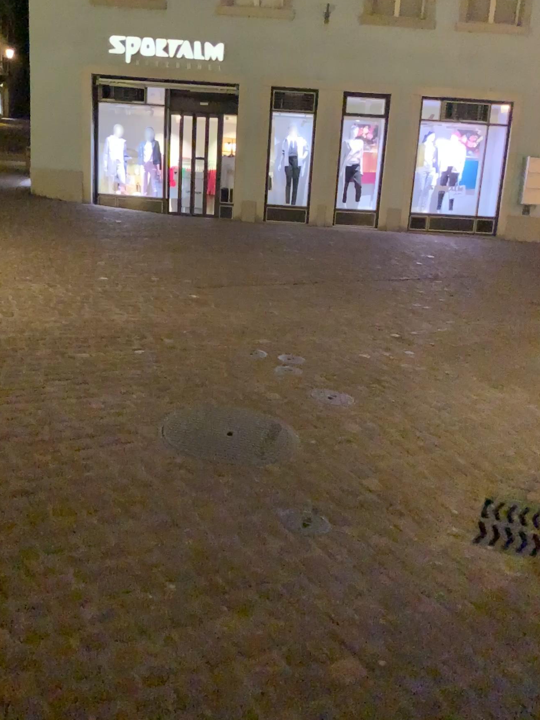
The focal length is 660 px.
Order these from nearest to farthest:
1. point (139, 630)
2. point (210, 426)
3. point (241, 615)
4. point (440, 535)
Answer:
point (139, 630) < point (241, 615) < point (440, 535) < point (210, 426)

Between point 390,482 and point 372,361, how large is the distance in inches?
71.3

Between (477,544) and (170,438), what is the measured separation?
58.2 inches

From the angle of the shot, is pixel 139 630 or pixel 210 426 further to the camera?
pixel 210 426

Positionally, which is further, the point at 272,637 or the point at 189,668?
the point at 272,637

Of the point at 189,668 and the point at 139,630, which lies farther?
the point at 139,630

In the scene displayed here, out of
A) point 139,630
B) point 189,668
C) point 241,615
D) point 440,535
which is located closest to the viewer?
point 189,668

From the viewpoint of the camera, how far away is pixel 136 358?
14.1 ft

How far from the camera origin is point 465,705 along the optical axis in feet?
5.77

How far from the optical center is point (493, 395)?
4.35 m

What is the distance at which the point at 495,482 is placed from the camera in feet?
10.6

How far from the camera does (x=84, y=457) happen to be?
2901mm

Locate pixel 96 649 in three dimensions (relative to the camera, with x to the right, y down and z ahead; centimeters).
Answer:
(-48, 80, 181)

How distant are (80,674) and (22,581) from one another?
17.9 inches

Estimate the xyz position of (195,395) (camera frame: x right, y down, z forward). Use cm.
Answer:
(-43, 21, 381)

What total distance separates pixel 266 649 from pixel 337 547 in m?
0.66

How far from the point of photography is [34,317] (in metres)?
4.87

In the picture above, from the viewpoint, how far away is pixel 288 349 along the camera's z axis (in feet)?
16.0

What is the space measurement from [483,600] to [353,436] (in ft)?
4.53

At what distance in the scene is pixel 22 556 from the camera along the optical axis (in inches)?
85.3

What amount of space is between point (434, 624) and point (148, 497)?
1.19m

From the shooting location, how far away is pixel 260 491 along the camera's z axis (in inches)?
112

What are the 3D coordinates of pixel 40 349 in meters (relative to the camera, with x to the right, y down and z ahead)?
(-1.49, -0.07, 4.25)
